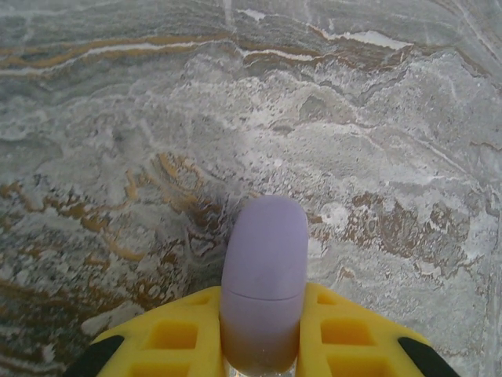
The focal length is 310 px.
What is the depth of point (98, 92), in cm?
8.7
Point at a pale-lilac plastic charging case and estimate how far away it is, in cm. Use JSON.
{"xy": [263, 280], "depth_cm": 6.6}
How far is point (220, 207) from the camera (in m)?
0.107
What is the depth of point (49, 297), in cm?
8.0
